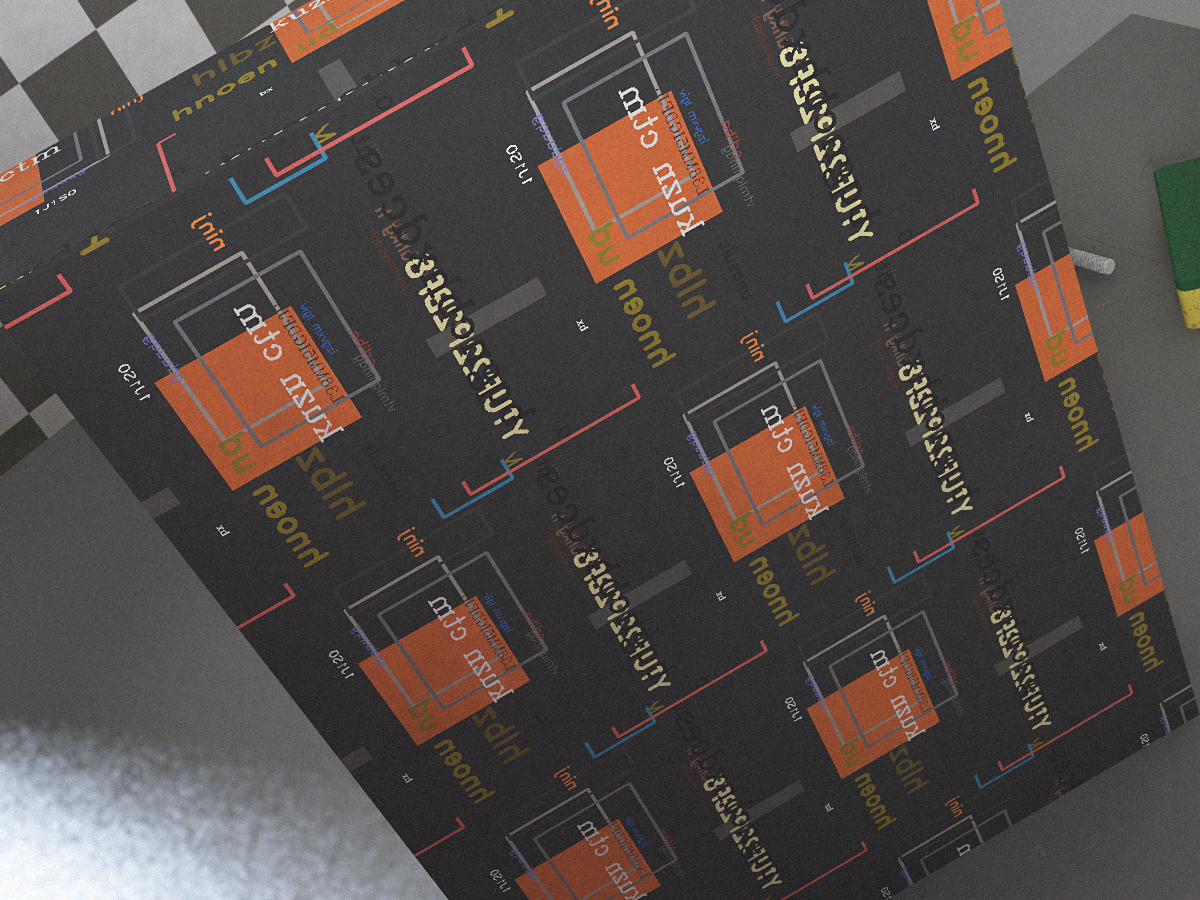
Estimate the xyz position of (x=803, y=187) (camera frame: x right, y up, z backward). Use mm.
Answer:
(42, 54, -356)

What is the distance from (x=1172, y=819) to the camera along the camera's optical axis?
0.47 metres

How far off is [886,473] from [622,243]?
0.10 m

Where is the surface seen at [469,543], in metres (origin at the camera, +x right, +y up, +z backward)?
(-0.028, -0.020, -0.374)

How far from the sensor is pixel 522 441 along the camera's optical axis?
0.36 metres

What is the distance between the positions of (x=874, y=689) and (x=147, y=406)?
0.657 feet

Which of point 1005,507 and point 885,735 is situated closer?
point 1005,507

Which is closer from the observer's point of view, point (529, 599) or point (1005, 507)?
point (529, 599)

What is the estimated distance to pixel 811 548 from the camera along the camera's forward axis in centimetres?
40.7

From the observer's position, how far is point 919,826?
471mm

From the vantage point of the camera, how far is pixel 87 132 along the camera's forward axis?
352 mm

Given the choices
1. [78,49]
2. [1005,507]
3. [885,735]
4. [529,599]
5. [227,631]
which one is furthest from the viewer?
[78,49]

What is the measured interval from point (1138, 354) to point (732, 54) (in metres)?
0.32

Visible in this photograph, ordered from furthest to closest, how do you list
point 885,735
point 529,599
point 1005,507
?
1. point 885,735
2. point 1005,507
3. point 529,599

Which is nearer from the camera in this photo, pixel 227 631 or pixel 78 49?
pixel 227 631

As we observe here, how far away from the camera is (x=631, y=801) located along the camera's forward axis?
1.410ft

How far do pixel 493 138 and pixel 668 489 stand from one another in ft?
0.31

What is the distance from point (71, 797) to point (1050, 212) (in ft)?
1.47

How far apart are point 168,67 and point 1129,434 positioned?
547mm

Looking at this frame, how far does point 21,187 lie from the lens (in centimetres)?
34.4

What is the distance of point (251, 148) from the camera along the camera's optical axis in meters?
0.31

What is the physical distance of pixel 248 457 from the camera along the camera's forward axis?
13.59 inches

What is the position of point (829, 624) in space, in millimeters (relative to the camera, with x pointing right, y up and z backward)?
(56, -42, -421)
